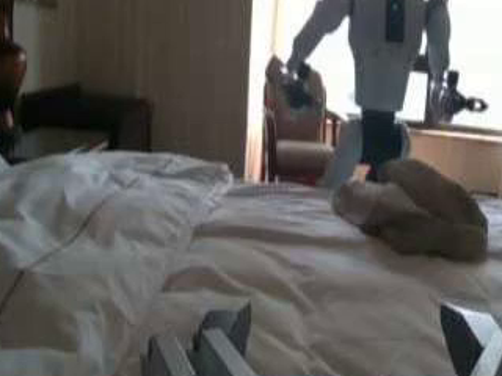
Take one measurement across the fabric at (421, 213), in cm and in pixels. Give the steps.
Real size: about 38.6 cm
Edge pixels: (369, 182), (484, 251)
Size in pixels = sqrt((484 - 369)^2 + (251 - 182)^2) = 134 px
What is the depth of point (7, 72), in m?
1.945
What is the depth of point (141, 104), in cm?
321.4
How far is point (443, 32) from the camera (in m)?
2.100
